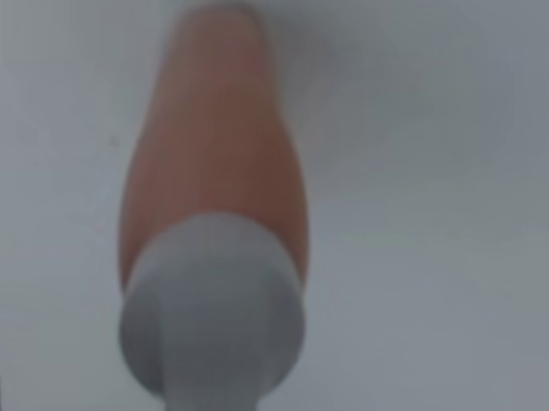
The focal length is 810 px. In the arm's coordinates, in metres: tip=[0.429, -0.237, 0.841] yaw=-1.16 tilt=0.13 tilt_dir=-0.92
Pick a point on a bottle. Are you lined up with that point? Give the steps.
Bottle: pixel (214, 222)
Spot straight below the gripper: (266, 281)
Gap right in the picture ≈ -0.008 m
Gap up in the picture ≈ 0.007 m
Picture right, in the arm's axes = (cos(yaw), sin(yaw)) = (cos(-1.16), sin(-1.16)) = (0.399, -0.917)
Picture up, in the arm's axes = (-sin(yaw), cos(yaw)) = (0.917, 0.399)
Move = gap right * picture right + gap up * picture up = -0.008 * (0.399, -0.917) + 0.007 * (0.917, 0.399) = (0.003, 0.010) m
Target = tip + move = (0.429, -0.237) + (0.003, 0.010) = (0.432, -0.227) m
Distance to move = sqrt(0.003^2 + 0.010^2) = 0.010 m
Lined up (within 0.02 m)? 0.010 < 0.02, so yes
